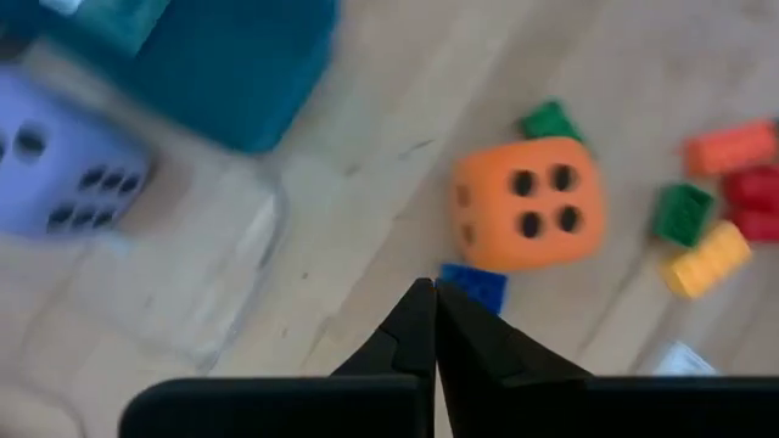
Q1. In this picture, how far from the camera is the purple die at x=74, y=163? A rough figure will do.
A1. The purple die at x=74, y=163 lies at roughly 0.22 m from the camera.

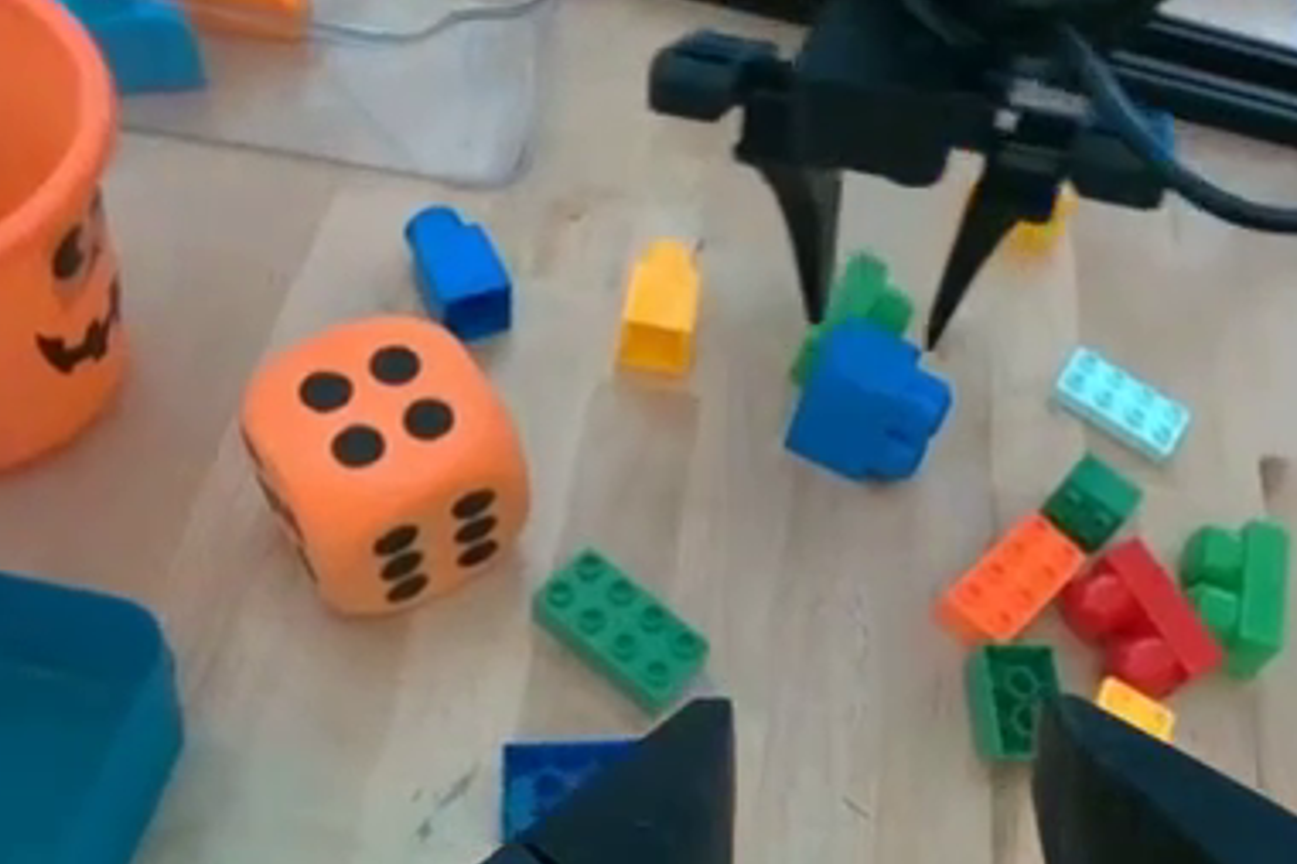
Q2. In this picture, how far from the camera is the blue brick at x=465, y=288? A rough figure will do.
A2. The blue brick at x=465, y=288 lies at roughly 0.47 m from the camera.

